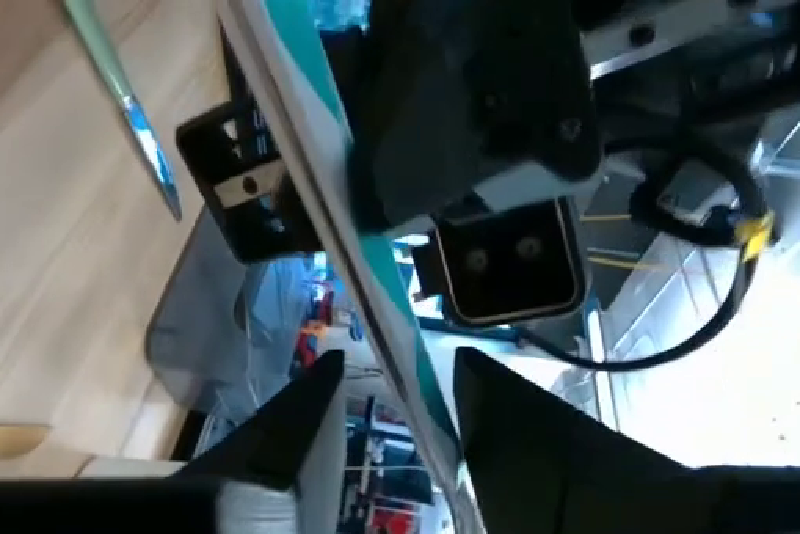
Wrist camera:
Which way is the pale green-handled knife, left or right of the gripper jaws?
left

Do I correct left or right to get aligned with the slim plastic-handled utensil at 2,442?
left

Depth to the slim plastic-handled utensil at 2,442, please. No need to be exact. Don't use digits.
twenty-four centimetres

